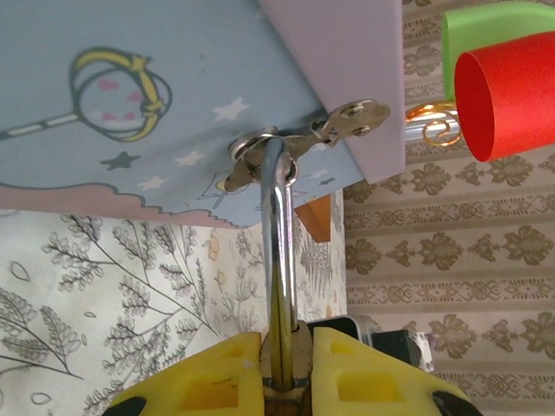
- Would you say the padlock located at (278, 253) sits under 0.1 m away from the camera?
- yes
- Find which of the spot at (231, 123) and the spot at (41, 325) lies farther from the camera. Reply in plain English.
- I'd go with the spot at (41, 325).
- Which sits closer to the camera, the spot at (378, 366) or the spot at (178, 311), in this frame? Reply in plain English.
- The spot at (378, 366) is closer.
